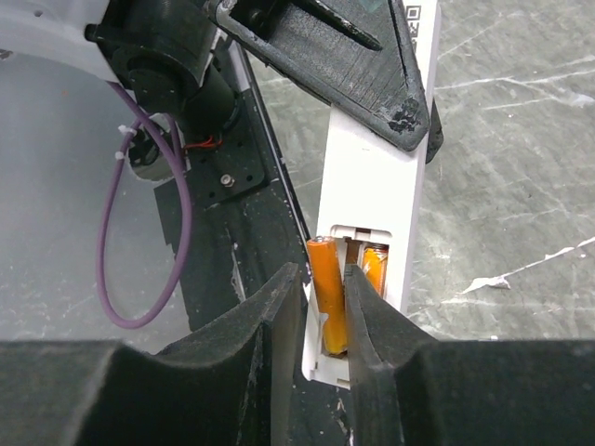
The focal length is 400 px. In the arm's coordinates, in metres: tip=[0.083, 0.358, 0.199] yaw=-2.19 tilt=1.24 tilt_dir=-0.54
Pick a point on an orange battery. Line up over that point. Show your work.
Orange battery: pixel (322, 246)
Where the gripper would land: (320, 271)
Gap right in the image ≈ 0.005 m
Gap up in the image ≈ 0.006 m
Image right, in the arm's axes = (cos(yaw), sin(yaw)) = (cos(-2.19), sin(-2.19)) = (-0.580, -0.814)
Image up, in the arm's axes = (-sin(yaw), cos(yaw)) = (0.814, -0.580)
Move = gap right × image right + gap up × image up = 0.005 × (-0.580, -0.814) + 0.006 × (0.814, -0.580) = (0.002, -0.008) m
Goal = tip + move = (0.083, 0.358) + (0.002, -0.008) = (0.085, 0.350) m
Distance to move = √(0.002² + (-0.008)²) = 0.008 m
Lined up already (within 0.02 m)? 0.008 < 0.02, so yes
